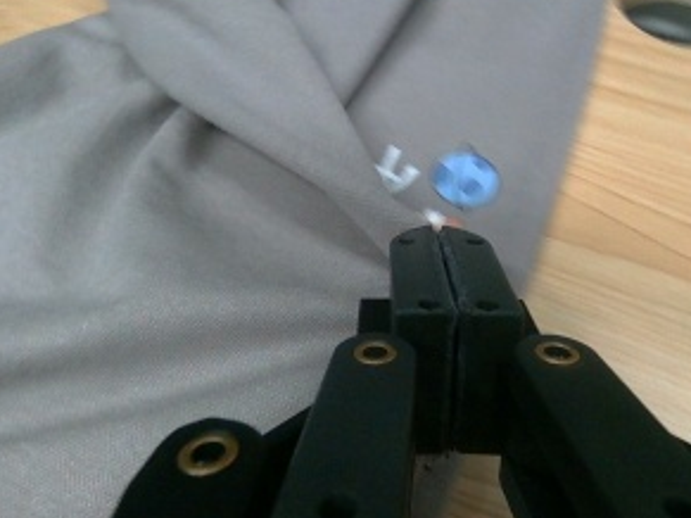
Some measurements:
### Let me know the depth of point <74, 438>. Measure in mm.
103 millimeters

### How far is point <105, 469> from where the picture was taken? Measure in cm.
9.9 centimeters

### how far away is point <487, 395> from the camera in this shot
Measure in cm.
7.8 centimeters

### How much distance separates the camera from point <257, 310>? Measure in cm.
11.6 centimeters

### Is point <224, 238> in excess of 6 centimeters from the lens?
yes

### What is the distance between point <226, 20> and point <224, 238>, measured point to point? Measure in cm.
8.6 centimeters

